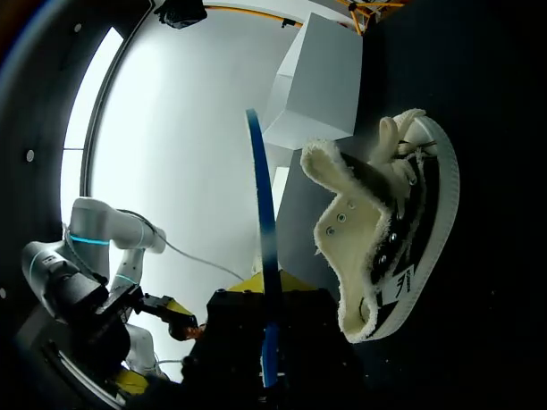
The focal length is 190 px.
Prompt: Range to pixel (125, 205)? [meters] Just the number.
Response: 1.38

Prompt: Is pixel (234, 108) farther from the camera than pixel (401, 131), or is it the other way around?
Response: pixel (234, 108)

Prompt: the camera and pixel (213, 144) more than 3 meters apart?
Response: No

Prompt: Give the depth of pixel (248, 274) relative to the camera. [meters] Just the number.
Response: 1.74

Prompt: Camera distance of pixel (161, 88)? [meters] Just the number.
Response: 1.21

Prompt: How far is pixel (248, 274) from pixel (347, 96)? [meters] Just the number.
Response: 1.74

Prompt: depth of pixel (347, 96)
[meters] Just the number.
Response: 0.30

Prompt: I'm wondering how far pixel (125, 205) is from pixel (161, 88). [meters] Just the number.
Response: 1.12

